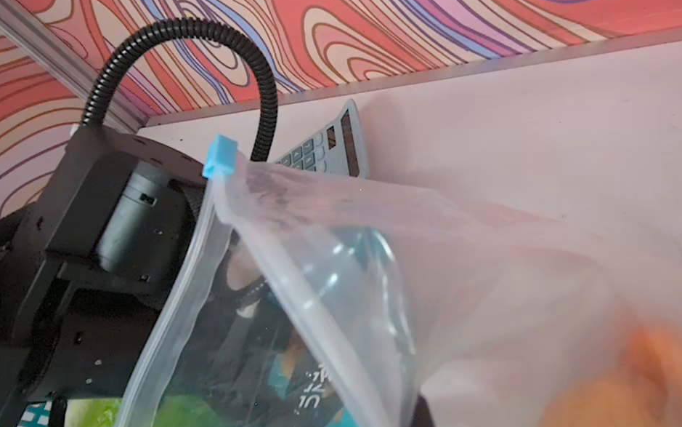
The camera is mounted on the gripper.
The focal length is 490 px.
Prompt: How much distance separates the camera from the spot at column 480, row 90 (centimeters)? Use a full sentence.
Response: The spot at column 480, row 90 lies at roughly 52.2 cm from the camera.

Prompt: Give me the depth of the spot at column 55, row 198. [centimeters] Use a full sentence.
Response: Measured from the camera, the spot at column 55, row 198 is 24.8 cm away.

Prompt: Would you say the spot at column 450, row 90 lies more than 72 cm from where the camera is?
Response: No.

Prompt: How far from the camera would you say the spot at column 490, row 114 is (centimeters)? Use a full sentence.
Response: The photo places the spot at column 490, row 114 at a depth of 49.8 cm.

